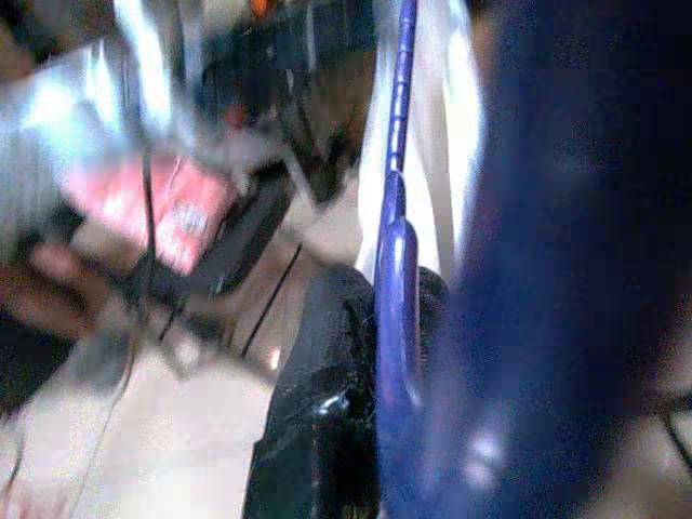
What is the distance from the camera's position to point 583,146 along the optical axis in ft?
0.247

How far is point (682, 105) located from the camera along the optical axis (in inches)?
3.58

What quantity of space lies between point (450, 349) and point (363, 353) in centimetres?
1.5

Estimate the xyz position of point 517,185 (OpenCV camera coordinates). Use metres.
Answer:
(0.032, -0.013, 0.082)

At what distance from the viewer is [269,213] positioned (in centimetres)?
91.4

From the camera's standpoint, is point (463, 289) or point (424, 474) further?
point (463, 289)

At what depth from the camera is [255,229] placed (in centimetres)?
89.9

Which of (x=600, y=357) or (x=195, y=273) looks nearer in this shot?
(x=600, y=357)

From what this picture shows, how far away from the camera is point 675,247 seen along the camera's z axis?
7.9 centimetres

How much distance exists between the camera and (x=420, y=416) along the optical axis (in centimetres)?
6.5

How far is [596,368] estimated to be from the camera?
0.198 feet

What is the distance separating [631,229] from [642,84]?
2.6 centimetres

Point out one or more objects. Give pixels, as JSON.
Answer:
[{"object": "blue hanger", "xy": [395, 249]}]

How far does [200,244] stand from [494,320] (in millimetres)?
902

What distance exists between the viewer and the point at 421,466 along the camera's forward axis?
0.061 meters

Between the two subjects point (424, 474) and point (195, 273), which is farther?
point (195, 273)

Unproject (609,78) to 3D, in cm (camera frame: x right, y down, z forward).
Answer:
(4.6, -3.1, 7.6)
